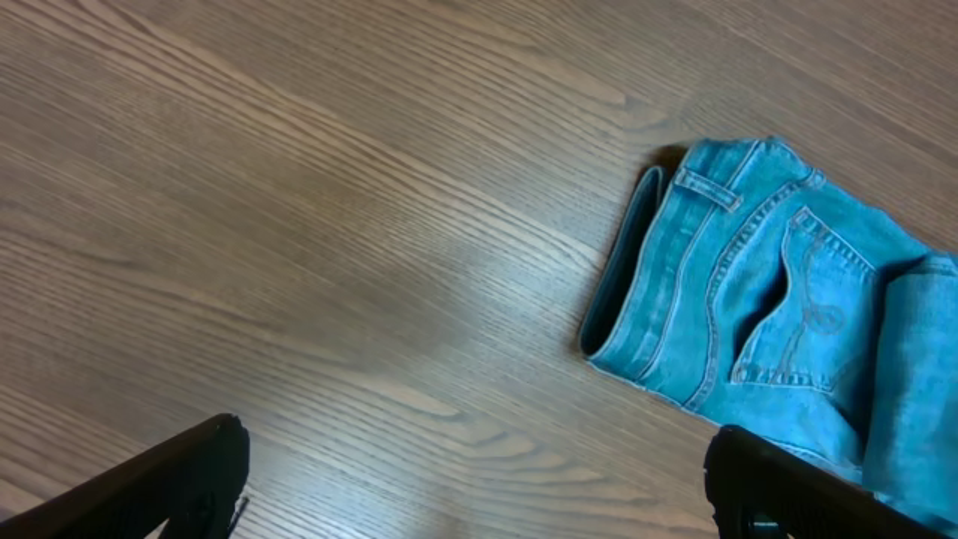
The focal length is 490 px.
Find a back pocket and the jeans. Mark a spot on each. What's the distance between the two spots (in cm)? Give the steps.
Back pocket: pixel (806, 345), depth ~ 38.1 cm
Jeans: pixel (773, 315), depth ~ 36.9 cm
Difference in the image plane ~ 4.2 cm
Depth difference = 38.1 - 36.9 = 1.2 cm
Distance = sqrt(difference in the image plane**2 + depth difference**2) = sqrt(4.2**2 + 1.2**2) = 4.4 cm
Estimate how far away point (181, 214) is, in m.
0.360
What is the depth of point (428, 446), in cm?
38.3
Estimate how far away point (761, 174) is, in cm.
34.8
